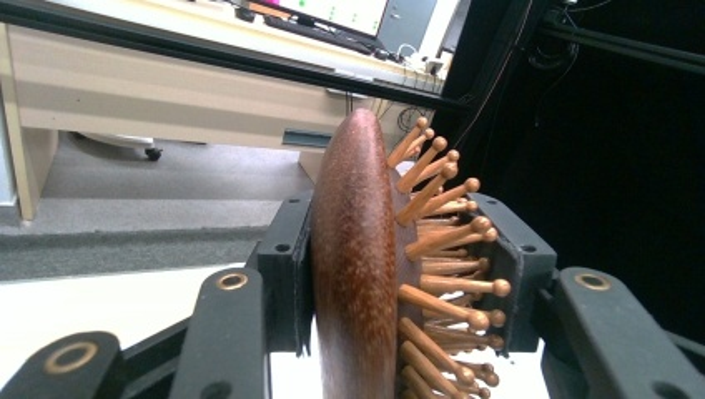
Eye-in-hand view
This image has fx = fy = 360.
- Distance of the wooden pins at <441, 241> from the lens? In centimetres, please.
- 9.2 centimetres.
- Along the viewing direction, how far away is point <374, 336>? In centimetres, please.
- 6.9 centimetres.
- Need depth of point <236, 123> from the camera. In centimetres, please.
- 129.4 centimetres.
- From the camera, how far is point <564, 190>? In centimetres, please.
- 122.8 centimetres.
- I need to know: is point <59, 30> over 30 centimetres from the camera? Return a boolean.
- True
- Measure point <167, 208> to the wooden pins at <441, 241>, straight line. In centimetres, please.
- 149.9 centimetres.
